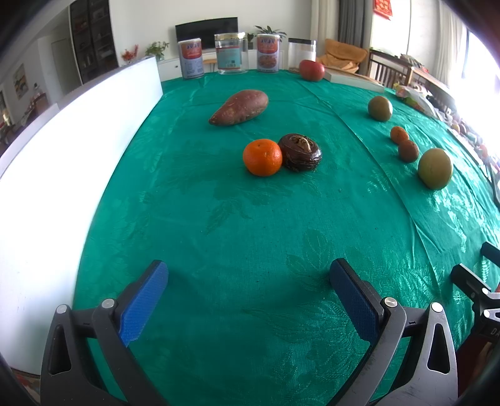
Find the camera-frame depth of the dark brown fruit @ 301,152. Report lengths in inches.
6.2 in from the camera.
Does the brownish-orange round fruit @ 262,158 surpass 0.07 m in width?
No
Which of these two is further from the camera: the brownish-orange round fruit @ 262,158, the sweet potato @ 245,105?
The sweet potato lies farther out.
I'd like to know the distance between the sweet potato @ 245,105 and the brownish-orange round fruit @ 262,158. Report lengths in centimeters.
My estimate is 10.4 cm.
